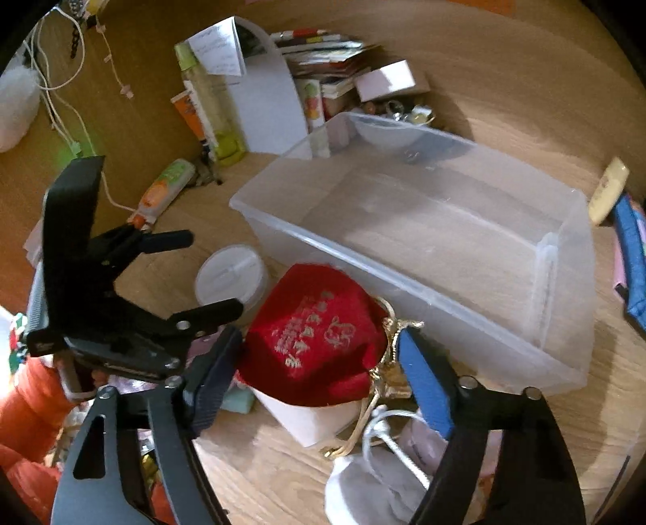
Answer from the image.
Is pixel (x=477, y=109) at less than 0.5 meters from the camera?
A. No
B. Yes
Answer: B
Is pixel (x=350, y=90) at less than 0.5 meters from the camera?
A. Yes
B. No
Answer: A
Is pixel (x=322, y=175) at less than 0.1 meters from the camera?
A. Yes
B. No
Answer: B
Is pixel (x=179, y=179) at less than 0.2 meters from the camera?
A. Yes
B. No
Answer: B
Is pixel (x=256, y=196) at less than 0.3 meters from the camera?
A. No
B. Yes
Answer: B
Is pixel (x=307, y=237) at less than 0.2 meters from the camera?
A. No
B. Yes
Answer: B
